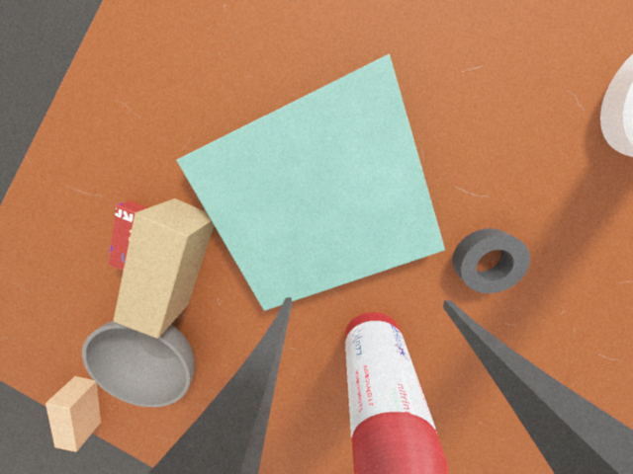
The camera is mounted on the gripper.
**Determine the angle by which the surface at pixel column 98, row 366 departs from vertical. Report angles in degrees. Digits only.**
9

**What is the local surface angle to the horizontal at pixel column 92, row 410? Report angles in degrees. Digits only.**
90

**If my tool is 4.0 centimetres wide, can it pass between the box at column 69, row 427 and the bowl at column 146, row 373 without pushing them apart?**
Yes

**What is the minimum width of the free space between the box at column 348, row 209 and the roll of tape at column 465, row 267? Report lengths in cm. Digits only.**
2.0

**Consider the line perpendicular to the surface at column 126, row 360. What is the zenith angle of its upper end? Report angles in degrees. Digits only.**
46

